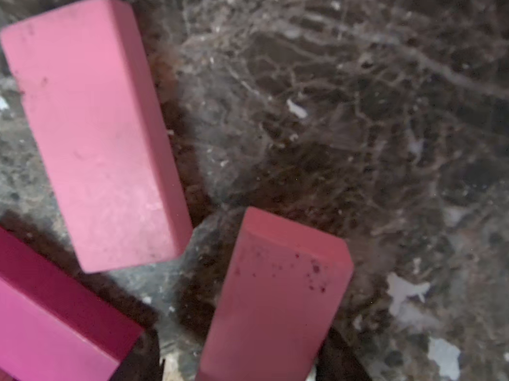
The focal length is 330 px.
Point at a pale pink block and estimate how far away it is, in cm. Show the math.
Pixel: (290, 269)
Edges: (215, 313), (319, 349)
Apparent span = √((319 - 215)² + (349 - 313)²) = 110 px
True span ≈ 2.8 cm
Depth = focal length × true span / apparent span = 330 × 2.8 / 110 = 8.4 cm
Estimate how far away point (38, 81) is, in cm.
7.8
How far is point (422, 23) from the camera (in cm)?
7.9
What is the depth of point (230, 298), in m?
0.086
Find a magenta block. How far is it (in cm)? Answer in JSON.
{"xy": [5, 302], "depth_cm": 9.5}
